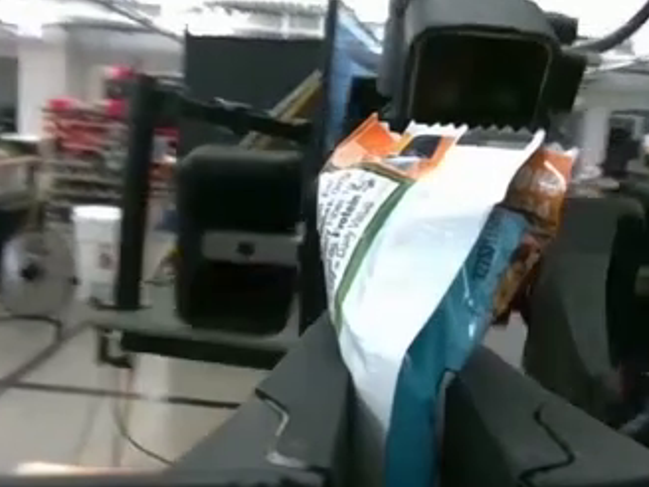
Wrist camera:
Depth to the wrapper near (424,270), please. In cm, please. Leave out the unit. 9.7
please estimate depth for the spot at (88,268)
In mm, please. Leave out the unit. 3684
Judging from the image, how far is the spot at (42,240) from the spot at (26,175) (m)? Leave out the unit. 0.905
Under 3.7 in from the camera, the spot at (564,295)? no
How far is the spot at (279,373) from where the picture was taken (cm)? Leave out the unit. 8.0
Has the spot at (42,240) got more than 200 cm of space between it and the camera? yes
